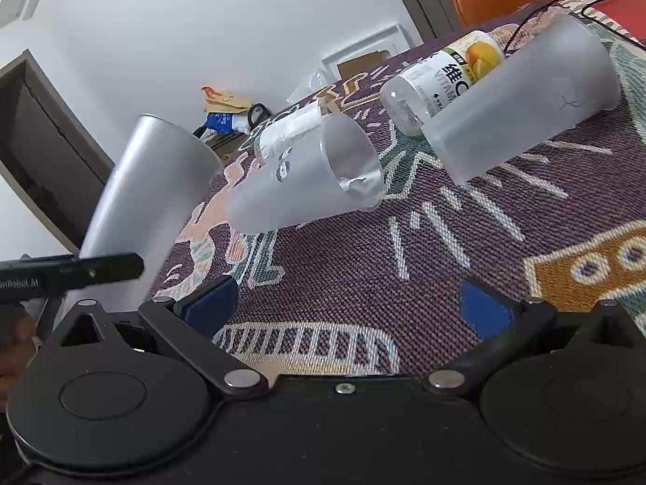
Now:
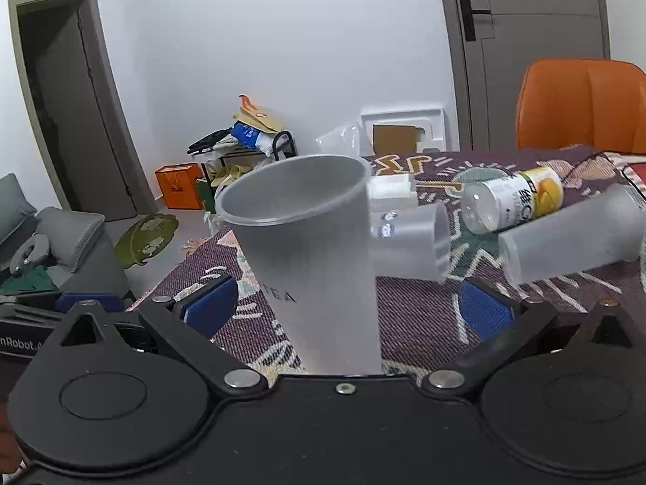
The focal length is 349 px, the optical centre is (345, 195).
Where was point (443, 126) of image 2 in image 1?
[405, 41]
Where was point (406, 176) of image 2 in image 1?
[317, 103]
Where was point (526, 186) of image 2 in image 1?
[451, 61]
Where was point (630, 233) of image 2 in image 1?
[595, 69]
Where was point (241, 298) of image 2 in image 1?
[192, 291]
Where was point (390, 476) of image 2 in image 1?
on the gripper
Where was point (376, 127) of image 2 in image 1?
[340, 66]
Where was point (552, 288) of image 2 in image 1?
[514, 173]
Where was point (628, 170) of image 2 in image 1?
[588, 10]
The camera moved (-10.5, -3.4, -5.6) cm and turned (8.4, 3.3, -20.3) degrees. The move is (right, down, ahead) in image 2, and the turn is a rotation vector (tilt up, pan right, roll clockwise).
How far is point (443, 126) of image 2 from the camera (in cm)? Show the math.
In image 1: (405, 41)
Lens distortion: too large to triangulate
Depth ≈ 178.5 cm
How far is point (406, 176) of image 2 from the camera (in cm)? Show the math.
In image 1: (317, 103)
Lens distortion: small
With the camera's turn undone = (317, 103) rotated by (-8.4, -3.3, 20.3) degrees = (322, 147)
Disparity in x = 322 - 406 = -84 px
Pixels from centre = 322 - 345 = -23 px
Depth = (focal length × move right - pixels from centre × move ahead) / disparity = (349 × (-10.5) - (-23) × (-5.6)) / (-84) = (-3664.5 - 128.8) / (-84) = -3793.3 / (-84) = 45.2 cm
